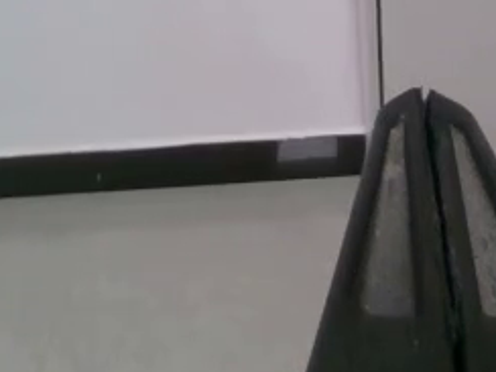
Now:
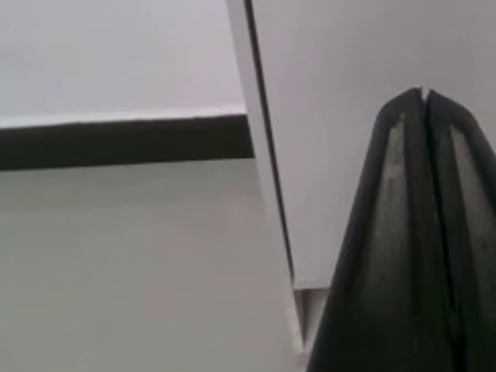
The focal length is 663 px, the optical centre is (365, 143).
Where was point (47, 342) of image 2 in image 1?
[185, 306]
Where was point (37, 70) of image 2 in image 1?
[179, 98]
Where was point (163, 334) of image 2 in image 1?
[278, 298]
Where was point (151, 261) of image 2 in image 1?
[263, 247]
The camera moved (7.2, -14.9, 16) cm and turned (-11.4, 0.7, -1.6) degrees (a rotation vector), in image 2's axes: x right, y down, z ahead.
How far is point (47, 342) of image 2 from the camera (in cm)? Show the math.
Match in image 1: (185, 306)
Lens distortion: small
With the camera's turn undone = (185, 306) rotated by (11.4, -0.7, 1.6) degrees = (179, 166)
Disparity in y = 166 - 342 = -176 px
Pixels from centre = 166 - 143 = 23 px
Depth = (focal length · move down - pixels from centre · move ahead) / disparity = (663 · (-14.9) - 23 · 16) / (-176) = (-9878.7 - 368) / (-176) = -10246.7 / (-176) = 58.2 cm
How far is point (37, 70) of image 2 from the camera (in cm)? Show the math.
Match in image 1: (179, 98)
Lens distortion: small
With the camera's turn undone = (179, 98) rotated by (11.4, -0.7, 1.6) degrees = (167, -44)
Disparity in x = 167 - 37 = 130 px
Pixels from centre = 167 - 365 = -198 px
Depth = (focal length · move right - pixels from centre · move ahead) / disparity = (663 · 7.2 - (-198) · 16) / 130 = (4773.6 - (-3168)) / 130 = 7941.6 / 130 = 61.1 cm
